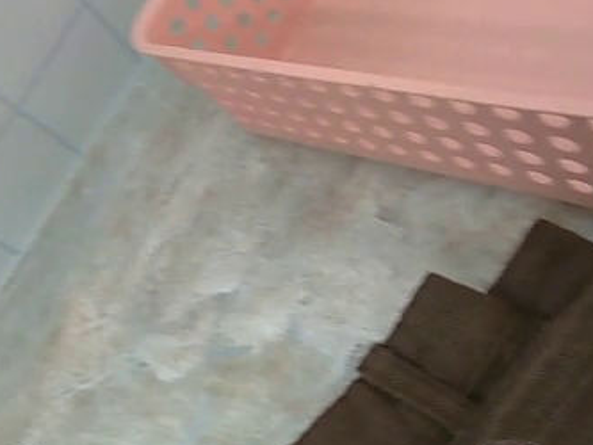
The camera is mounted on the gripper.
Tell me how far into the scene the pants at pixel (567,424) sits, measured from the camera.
22.1 cm

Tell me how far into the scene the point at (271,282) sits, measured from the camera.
32.2 cm

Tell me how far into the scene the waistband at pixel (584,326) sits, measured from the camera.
22.5 cm

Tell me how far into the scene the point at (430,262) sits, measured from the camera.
28.9 cm

